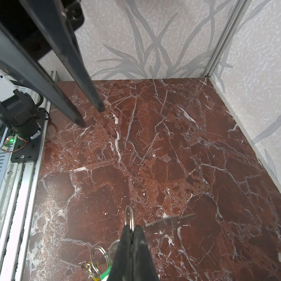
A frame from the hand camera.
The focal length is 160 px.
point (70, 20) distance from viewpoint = 11.8 centimeters
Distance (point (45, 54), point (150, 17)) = 61.5 centimeters
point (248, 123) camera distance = 64.7 centimeters
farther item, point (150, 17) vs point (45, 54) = Point (150, 17)
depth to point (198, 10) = 61.9 centimeters
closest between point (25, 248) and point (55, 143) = Point (25, 248)
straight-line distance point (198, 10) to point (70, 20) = 68.2 centimeters
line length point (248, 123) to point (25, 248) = 80.1 centimeters
